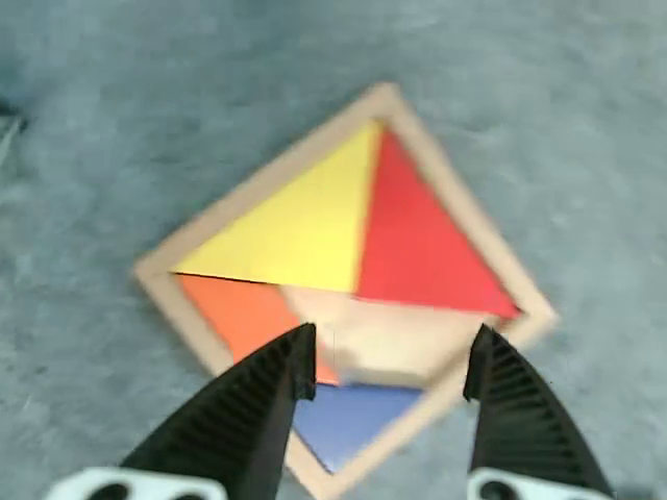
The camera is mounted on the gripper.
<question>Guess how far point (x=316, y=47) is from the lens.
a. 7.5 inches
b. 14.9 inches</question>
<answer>a</answer>
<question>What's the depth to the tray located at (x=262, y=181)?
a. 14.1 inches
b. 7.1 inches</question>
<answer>b</answer>
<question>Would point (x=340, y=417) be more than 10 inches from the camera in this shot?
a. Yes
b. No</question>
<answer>b</answer>
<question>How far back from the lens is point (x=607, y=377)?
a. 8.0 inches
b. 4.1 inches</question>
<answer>a</answer>
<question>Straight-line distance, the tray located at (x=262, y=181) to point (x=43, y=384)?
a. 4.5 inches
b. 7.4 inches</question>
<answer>a</answer>
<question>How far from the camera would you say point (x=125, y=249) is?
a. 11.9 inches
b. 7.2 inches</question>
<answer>b</answer>
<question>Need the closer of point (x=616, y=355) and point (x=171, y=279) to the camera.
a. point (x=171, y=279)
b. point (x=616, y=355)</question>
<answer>a</answer>
